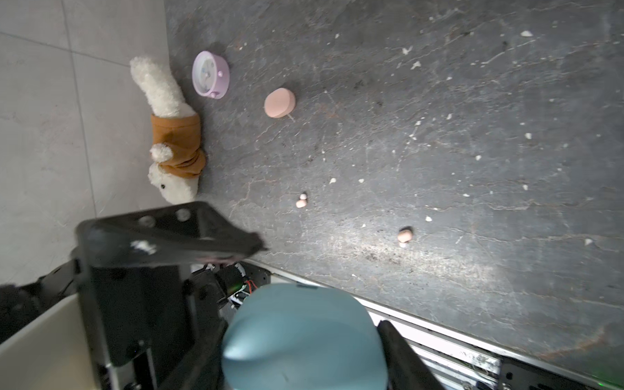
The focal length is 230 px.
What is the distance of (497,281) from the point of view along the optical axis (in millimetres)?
320

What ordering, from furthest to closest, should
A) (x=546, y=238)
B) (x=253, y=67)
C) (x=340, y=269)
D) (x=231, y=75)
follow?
1. (x=231, y=75)
2. (x=253, y=67)
3. (x=340, y=269)
4. (x=546, y=238)

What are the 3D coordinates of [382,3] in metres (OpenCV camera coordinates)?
(0.100, -0.255, 0.339)

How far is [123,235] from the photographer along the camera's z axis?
10.8cm

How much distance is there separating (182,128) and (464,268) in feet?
1.906

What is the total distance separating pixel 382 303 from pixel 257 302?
1.233ft

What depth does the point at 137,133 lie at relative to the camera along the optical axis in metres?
0.624

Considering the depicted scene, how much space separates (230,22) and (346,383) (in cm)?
59.4

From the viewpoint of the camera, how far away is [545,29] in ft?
0.875

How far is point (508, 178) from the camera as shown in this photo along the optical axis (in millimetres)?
298

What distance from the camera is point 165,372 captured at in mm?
139

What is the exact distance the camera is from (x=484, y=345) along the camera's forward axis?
1.106 feet

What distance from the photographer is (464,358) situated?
353 mm

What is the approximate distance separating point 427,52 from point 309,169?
0.241m

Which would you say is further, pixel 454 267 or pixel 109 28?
pixel 109 28

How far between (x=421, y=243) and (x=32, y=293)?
421mm

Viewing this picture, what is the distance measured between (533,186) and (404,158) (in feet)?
0.487

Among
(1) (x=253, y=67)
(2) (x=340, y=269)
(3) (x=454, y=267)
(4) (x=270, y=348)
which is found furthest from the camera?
(1) (x=253, y=67)

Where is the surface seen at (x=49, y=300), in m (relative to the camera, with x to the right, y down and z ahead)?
(-0.179, 0.068, 0.150)

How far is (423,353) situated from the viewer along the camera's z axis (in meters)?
0.381

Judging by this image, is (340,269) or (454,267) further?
(340,269)

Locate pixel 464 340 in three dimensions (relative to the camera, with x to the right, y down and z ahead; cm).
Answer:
(22.5, 20.2, 35.0)

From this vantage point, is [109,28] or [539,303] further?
[109,28]
